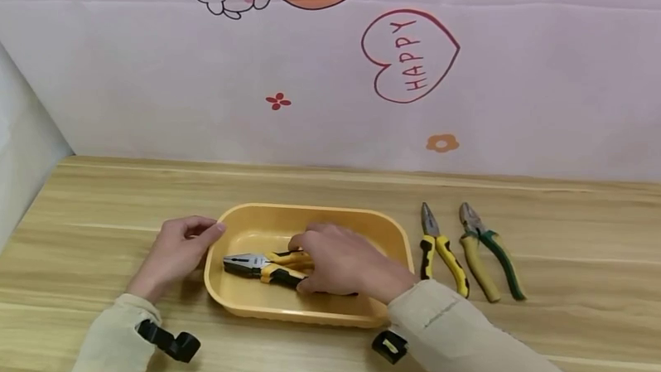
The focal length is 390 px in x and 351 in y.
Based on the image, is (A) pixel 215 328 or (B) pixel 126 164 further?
(B) pixel 126 164

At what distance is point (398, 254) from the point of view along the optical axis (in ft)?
1.871

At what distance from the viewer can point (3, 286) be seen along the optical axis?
1.512 feet

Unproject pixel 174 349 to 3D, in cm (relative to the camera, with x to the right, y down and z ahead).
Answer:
(-15.7, 18.6, 37.8)

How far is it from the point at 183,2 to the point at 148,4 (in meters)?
0.040

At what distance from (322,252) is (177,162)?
0.368 metres

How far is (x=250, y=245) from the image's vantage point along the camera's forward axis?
1.743 ft

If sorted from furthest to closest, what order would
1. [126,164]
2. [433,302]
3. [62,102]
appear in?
1. [126,164]
2. [62,102]
3. [433,302]

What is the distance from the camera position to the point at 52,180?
23.30 inches

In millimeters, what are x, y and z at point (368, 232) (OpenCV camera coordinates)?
(50, 73, 567)

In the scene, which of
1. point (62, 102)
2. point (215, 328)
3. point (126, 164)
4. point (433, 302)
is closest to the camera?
point (433, 302)

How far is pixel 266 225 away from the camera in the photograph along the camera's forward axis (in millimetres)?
568

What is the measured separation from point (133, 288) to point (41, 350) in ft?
0.565

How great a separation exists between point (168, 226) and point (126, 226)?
0.155 meters

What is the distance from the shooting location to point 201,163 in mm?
658

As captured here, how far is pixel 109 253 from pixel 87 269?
0.038 metres

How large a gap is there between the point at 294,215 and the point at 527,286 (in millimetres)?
314

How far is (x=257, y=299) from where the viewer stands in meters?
0.495

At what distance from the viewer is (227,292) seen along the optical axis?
0.496 metres

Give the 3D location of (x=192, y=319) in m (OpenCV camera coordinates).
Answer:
(-0.170, 0.185, 0.467)

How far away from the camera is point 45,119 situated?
0.568 meters

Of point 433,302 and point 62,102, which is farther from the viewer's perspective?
point 62,102

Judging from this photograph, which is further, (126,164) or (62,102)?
(126,164)
